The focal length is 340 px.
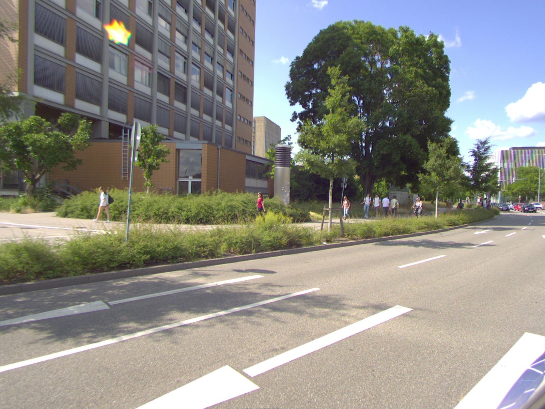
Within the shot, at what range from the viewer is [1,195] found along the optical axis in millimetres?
24206

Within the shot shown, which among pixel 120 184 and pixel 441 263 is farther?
pixel 120 184

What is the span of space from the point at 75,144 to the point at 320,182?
3050 centimetres

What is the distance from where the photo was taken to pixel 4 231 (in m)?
11.5

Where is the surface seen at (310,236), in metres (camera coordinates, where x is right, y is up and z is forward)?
(1.25, -1.01, 11.13)

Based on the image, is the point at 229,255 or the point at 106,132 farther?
the point at 106,132

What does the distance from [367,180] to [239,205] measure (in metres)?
26.7

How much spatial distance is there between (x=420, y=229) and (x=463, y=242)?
388 cm

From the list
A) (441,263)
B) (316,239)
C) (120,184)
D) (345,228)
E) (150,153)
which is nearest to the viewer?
(441,263)

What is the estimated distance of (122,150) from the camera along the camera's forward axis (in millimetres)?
25409

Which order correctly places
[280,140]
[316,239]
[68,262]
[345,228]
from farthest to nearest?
[280,140], [345,228], [316,239], [68,262]

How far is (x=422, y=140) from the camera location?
33467 millimetres

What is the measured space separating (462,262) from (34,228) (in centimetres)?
1427

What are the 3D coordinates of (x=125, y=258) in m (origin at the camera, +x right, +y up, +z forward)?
(-2.98, -1.06, 6.83)

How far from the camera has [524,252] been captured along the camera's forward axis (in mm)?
10507

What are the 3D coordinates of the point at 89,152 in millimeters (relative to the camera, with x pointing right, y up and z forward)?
(-14335, 3948, 26174)

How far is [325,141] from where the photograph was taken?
1201cm

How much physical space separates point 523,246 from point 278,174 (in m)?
11.6

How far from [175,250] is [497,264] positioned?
25.8 feet

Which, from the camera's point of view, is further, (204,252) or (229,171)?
(229,171)

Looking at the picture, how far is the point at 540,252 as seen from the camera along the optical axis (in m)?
10.5

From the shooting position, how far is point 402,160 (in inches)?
1400

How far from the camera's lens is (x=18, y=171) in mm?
24952
